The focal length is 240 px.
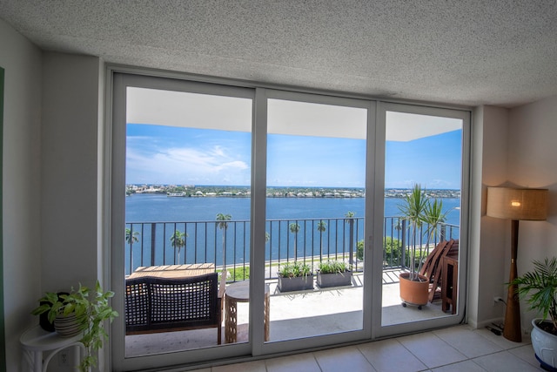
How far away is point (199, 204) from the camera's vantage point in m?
2.09

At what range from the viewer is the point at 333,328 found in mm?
2400

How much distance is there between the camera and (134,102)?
196 cm

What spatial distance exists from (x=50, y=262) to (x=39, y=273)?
9 centimetres

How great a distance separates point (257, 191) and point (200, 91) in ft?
3.26

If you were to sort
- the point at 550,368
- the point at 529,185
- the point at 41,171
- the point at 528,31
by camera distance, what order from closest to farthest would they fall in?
the point at 528,31 → the point at 41,171 → the point at 550,368 → the point at 529,185

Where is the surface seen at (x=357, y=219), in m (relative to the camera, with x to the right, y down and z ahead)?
(0.81, 0.34, 2.44)

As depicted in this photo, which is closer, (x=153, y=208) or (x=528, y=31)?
(x=528, y=31)

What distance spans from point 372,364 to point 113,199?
2.60m

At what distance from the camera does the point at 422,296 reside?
8.91ft

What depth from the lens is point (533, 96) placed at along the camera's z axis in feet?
7.69

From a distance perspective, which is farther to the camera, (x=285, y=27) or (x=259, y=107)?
(x=259, y=107)

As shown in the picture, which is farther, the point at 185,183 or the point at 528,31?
the point at 185,183

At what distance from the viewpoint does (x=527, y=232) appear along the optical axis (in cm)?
255

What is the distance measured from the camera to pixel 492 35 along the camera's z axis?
1.38 meters

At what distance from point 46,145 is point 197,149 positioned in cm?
100

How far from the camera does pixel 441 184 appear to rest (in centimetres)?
267

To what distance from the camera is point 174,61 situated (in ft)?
5.82

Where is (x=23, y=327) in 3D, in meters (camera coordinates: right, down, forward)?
(-1.61, 0.89, 1.50)

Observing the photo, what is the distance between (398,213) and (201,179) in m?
2.07

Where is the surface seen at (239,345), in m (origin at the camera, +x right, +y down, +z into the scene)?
(-0.35, 1.43, 2.14)

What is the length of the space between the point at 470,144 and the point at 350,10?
7.93 feet

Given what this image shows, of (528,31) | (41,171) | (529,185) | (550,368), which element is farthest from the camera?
(529,185)
